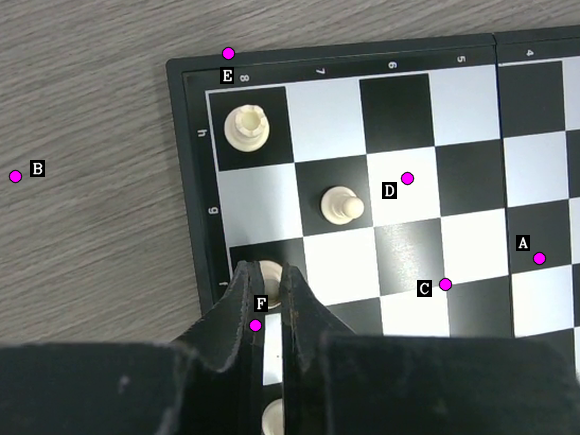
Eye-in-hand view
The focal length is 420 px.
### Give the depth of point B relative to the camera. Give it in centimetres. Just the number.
17.3

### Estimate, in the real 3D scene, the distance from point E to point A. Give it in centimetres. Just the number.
17.1

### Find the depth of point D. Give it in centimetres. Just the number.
18.4

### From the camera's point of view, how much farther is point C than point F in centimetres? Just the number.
10.0

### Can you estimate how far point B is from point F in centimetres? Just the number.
14.3

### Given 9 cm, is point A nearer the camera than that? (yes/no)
No

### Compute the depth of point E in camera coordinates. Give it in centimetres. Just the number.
18.2

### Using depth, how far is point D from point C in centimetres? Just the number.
5.2

